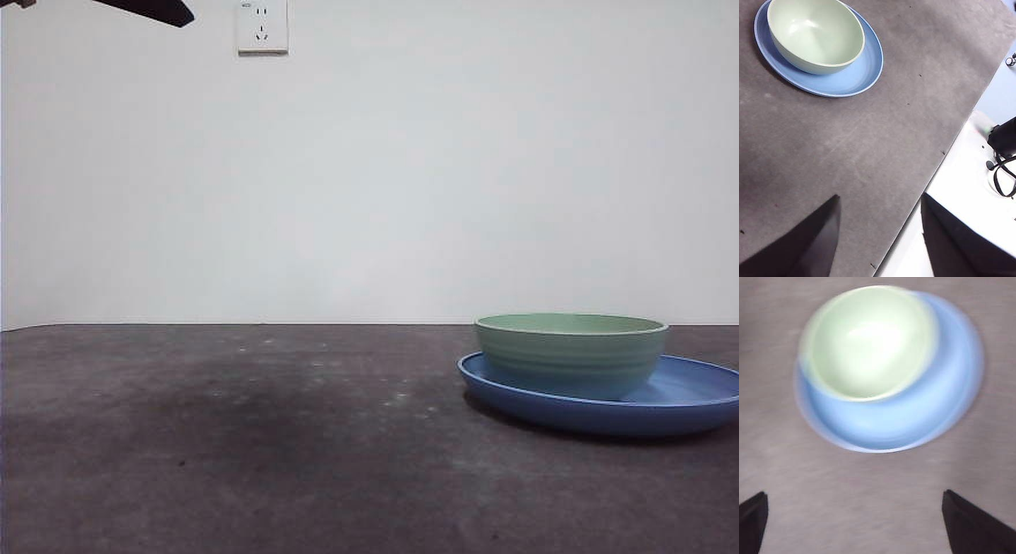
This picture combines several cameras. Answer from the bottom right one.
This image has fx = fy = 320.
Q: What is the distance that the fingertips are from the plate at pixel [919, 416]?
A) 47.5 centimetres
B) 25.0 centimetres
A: B
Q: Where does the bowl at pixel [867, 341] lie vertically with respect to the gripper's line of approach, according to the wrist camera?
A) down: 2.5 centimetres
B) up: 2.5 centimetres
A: B
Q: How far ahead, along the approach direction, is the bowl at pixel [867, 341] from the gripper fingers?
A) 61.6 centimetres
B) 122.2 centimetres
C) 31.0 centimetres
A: C
